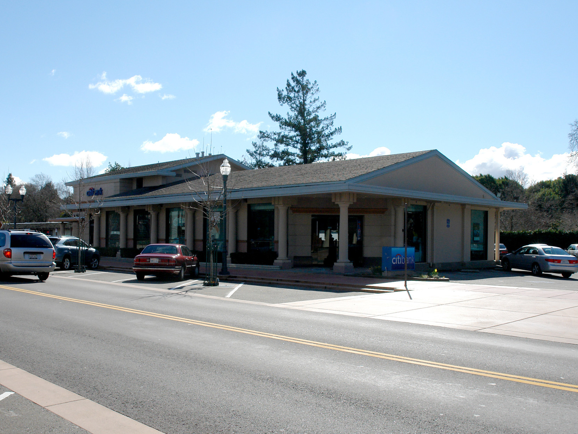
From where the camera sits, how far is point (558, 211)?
64218 millimetres

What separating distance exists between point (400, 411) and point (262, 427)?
1.46 m

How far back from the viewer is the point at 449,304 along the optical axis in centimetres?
1404

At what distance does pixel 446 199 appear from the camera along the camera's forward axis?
25.4m

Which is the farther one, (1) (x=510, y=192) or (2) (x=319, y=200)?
(1) (x=510, y=192)

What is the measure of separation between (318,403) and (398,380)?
4.67 ft

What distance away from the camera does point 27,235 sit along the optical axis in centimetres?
1873

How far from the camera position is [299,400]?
5510 millimetres

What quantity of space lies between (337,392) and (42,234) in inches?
663

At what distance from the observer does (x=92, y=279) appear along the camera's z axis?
2106cm

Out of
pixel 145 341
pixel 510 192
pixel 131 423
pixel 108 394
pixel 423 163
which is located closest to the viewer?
pixel 131 423

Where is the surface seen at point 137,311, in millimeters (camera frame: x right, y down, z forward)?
(-3523, 2185, 11882)

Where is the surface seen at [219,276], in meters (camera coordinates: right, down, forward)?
(-2.93, 2.52, 21.62)

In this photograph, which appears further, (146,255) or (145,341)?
(146,255)

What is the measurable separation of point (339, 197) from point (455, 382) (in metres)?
16.1

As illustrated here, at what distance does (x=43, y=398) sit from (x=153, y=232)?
27.5m

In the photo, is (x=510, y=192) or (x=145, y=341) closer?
(x=145, y=341)

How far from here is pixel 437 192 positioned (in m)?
26.9

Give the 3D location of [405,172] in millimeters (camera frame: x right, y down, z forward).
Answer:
(5630, -2166, 24830)

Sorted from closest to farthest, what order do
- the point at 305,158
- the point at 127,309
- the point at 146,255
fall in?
the point at 127,309, the point at 146,255, the point at 305,158

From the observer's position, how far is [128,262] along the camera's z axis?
31398 millimetres

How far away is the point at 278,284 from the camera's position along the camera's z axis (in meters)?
19.9

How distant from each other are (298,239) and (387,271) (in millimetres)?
6707
